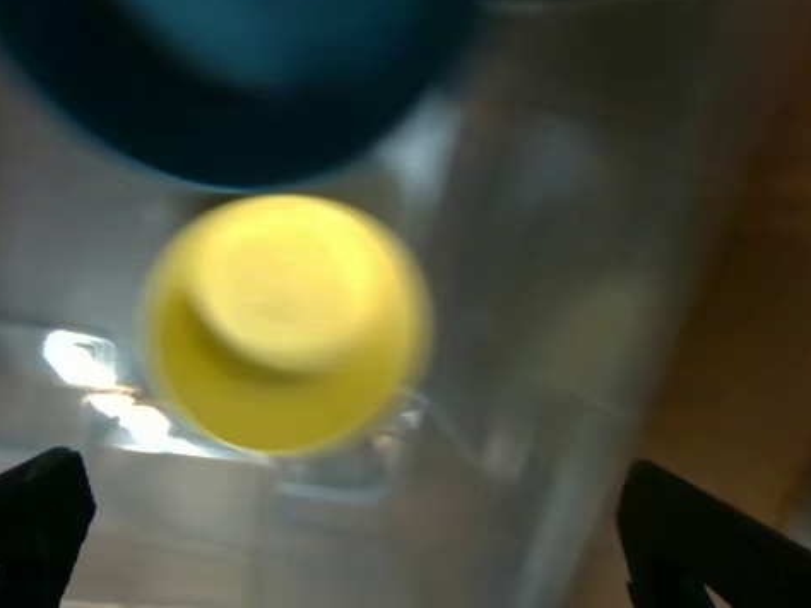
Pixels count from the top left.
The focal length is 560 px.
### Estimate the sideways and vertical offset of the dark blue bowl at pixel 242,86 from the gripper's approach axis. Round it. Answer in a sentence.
The alignment correction needed for the dark blue bowl at pixel 242,86 in the gripper's own frame is 5 centimetres to the left and 5 centimetres up.

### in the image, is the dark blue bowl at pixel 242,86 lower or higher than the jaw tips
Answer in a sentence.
The dark blue bowl at pixel 242,86 is higher in the image.

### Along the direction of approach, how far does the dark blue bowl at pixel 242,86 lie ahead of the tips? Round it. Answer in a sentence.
Ignoring sideways offset, the dark blue bowl at pixel 242,86 is ahead of the fingertips along the approach axis by 20 centimetres.

